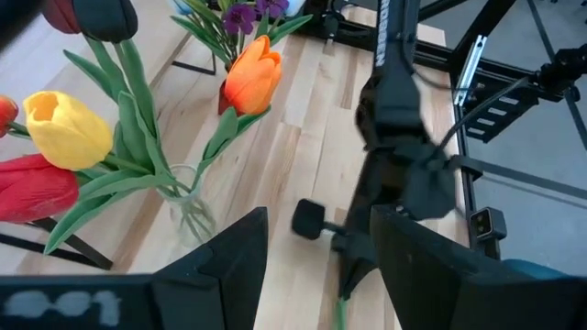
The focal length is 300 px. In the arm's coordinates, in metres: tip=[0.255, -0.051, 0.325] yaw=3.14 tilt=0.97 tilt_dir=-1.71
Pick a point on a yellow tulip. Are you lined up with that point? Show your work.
Yellow tulip: at (70, 133)
Where the gripper would land if it went straight down: below the image
Gap right in the image ~ -0.113 m
Gap up in the image ~ 0.047 m
Image right, in the arm's axes = (cos(yaw), sin(yaw)) = (cos(3.14), sin(3.14)) = (-1.000, 0.002)
Image up, in the arm's axes = (-sin(yaw), cos(yaw)) = (-0.002, -1.000)
Move = gap right * image right + gap up * image up = -0.113 * (-1.000, 0.002) + 0.047 * (-0.002, -1.000) = (0.113, -0.047) m
New position = tip + move = (0.255, -0.051) + (0.113, -0.047) = (0.368, -0.098) m
Distance to move = sqrt(0.113**2 + (-0.047)**2) = 0.122 m
Lined up (within 0.02 m)? 0.122 >= 0.02, so no
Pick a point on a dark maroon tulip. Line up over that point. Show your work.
Dark maroon tulip: at (64, 14)
Where the gripper would land if it went straight down: below the image
Gap right in the image ~ -0.170 m
Gap up in the image ~ 0.165 m
Image right, in the arm's axes = (cos(yaw), sin(yaw)) = (cos(3.14), sin(3.14)) = (-1.000, 0.002)
Image up, in the arm's axes = (-sin(yaw), cos(yaw)) = (-0.002, -1.000)
Move = gap right * image right + gap up * image up = -0.170 * (-1.000, 0.002) + 0.165 * (-0.002, -1.000) = (0.170, -0.165) m
New position = tip + move = (0.255, -0.051) + (0.170, -0.165) = (0.425, -0.216) m
Distance to move = sqrt(0.170**2 + (-0.165)**2) = 0.237 m
Lined up already (within 0.02 m)? 0.237 >= 0.02, so no
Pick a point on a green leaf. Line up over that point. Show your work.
Green leaf: at (292, 24)
Where the gripper would land if it went straight down: below the image
Gap right in the image ~ 0.009 m
Gap up in the image ~ 0.345 m
Image right, in the arm's axes = (cos(yaw), sin(yaw)) = (cos(3.14), sin(3.14)) = (-1.000, 0.002)
Image up, in the arm's axes = (-sin(yaw), cos(yaw)) = (-0.002, -1.000)
Move = gap right * image right + gap up * image up = 0.009 * (-1.000, 0.002) + 0.345 * (-0.002, -1.000) = (-0.010, -0.345) m
New position = tip + move = (0.255, -0.051) + (-0.010, -0.345) = (0.245, -0.396) m
Distance to move = sqrt((-0.010)**2 + (-0.345)**2) = 0.345 m
Lined up already (within 0.02 m)? 0.345 >= 0.02, so no
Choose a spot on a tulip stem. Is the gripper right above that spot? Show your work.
Tulip stem: at (115, 161)
Where the gripper would land if it went straight down: below the image
Gap right in the image ~ -0.113 m
Gap up in the image ~ 0.065 m
Image right, in the arm's axes = (cos(yaw), sin(yaw)) = (cos(3.14), sin(3.14)) = (-1.000, 0.002)
Image up, in the arm's axes = (-sin(yaw), cos(yaw)) = (-0.002, -1.000)
Move = gap right * image right + gap up * image up = -0.113 * (-1.000, 0.002) + 0.065 * (-0.002, -1.000) = (0.113, -0.065) m
New position = tip + move = (0.255, -0.051) + (0.113, -0.065) = (0.368, -0.116) m
Distance to move = sqrt(0.113**2 + (-0.065)**2) = 0.130 m
Lined up (within 0.02 m)? 0.130 >= 0.02, so no
